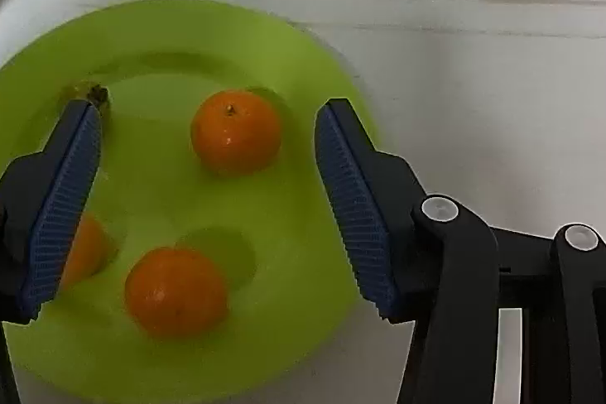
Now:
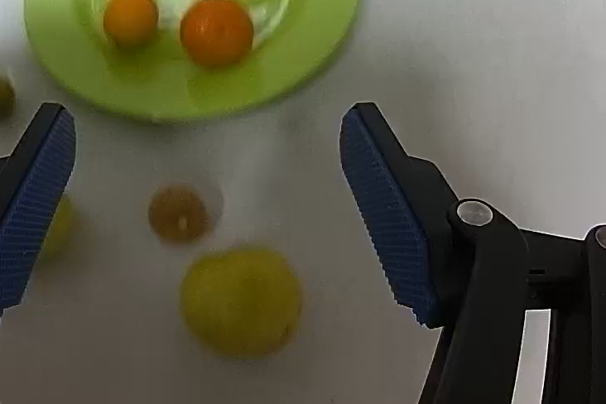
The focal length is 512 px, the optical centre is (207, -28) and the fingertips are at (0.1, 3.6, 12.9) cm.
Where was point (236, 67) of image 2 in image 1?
[209, 337]
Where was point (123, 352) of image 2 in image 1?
out of view
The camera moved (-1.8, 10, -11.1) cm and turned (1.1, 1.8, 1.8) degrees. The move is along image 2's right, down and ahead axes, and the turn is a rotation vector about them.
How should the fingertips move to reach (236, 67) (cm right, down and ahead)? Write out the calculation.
Same point in image 1: (209, 337)
Lens distortion: too large to triangulate
Estimated depth ~ 28.3 cm
Right of the camera = (x - centre x) * depth / focal length = (236 - 207) * 28.3 / 512 = 1.6 cm
Down from the camera = (y - centre y) * depth / focal length = (67 - (-28)) * 28.3 / 512 = 5.3 cm
From the fingertips = (right, down, depth) - fingertips = (1.6, 5.3, 28.3) - (0.1, 3.6, 12.9) = (1.5, 1.7, 15.4) cm
Would closing now pinch that exact spot? no
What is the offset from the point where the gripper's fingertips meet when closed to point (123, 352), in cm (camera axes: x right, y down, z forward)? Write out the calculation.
Same point in image 1: out of view, so can't triangulate
Estimated depth ~ 18.3 cm
Right of the camera ~ -3.8 cm
Down from the camera ~ 17.3 cm
From the fingertips = (right, down, depth) - fingertips = (-3.8, 17.3, 18.3) - (0.1, 3.6, 12.9) = (-3.9, 13.7, 5.4) cm
Would closing now pinch that exact spot? no
